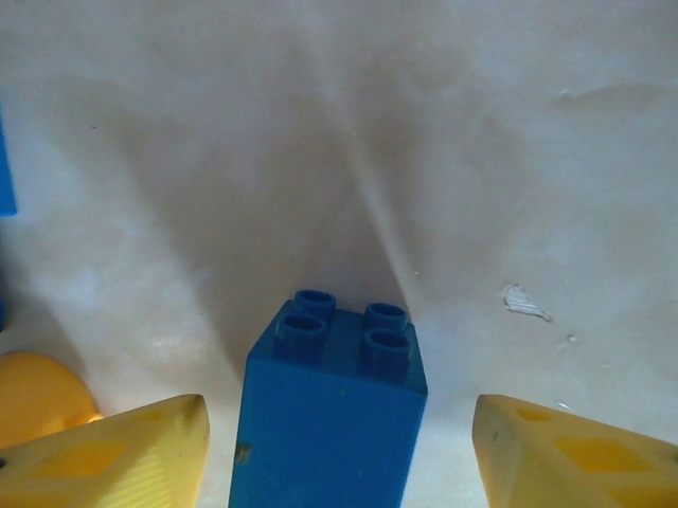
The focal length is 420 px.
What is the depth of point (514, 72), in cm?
8.6
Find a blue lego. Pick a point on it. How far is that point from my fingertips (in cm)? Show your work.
Where the fingertips would meet: at (342, 415), depth ~ 9.3 cm
Blue lego: at (335, 391), depth ~ 7.2 cm
Ahead = object depth - fingertip depth = 7.2 - 9.3 = -2.1 cm
Right of the fingertips ~ -0.1 cm
Down from the fingertips ~ -1.2 cm
Distance = sqrt(ahead**2 + right**2 + down**2) = sqrt((-2.1)**2 + (-0.1)**2 + (-1.2)**2) = 2.4 cm
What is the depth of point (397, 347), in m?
0.075
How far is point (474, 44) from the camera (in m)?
0.086
